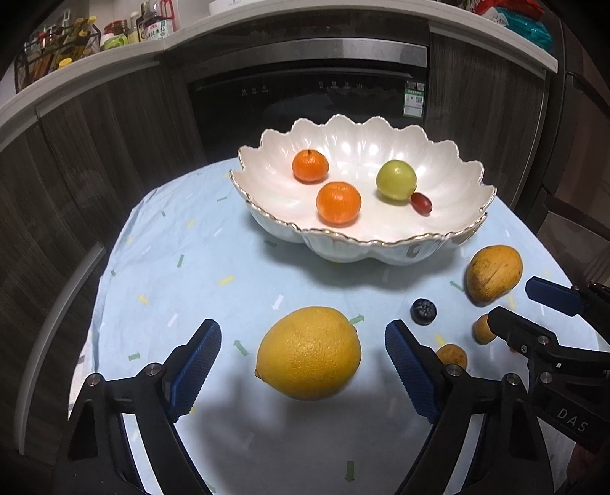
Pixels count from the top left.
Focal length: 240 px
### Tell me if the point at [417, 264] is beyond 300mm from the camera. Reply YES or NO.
NO

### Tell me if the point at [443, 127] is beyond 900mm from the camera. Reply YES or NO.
NO

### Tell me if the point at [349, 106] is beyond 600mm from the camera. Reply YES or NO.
NO

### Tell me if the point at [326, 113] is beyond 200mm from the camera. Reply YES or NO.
YES

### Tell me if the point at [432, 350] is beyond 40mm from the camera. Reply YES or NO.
YES

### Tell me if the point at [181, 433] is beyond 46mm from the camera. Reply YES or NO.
YES

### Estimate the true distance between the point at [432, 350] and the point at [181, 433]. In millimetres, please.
167mm

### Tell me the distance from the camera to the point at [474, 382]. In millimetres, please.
59mm

